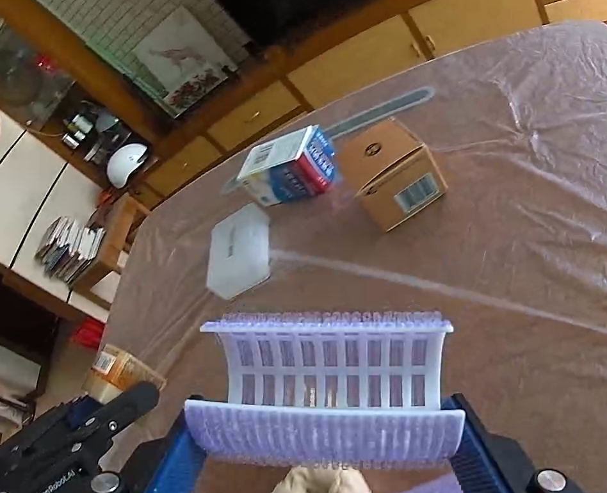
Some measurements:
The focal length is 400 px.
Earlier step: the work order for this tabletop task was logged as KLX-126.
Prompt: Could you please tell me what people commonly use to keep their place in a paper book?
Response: A bookmark

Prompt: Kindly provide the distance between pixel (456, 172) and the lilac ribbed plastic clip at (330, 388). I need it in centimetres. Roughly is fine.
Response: I get 21 centimetres.

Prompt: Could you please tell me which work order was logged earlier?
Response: The work order logged earlier was KLX-126.

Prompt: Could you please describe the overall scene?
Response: A gripper holds a lilac, ribbed plastic item over a table with a brown, shiny plastic-like cover. Two cartons and a flat whitish object rest on the table, with wooden cabinets and stacked books in the background.

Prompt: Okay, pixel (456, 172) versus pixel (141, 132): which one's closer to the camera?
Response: Pixel (456, 172) is in front.

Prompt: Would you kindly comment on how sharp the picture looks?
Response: Somewhat soft, with blurry background details

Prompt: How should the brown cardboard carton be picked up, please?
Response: Grip opposite sides gently, without crushing it

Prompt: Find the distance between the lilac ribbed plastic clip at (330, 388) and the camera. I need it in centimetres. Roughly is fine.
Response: 11 centimetres or so.

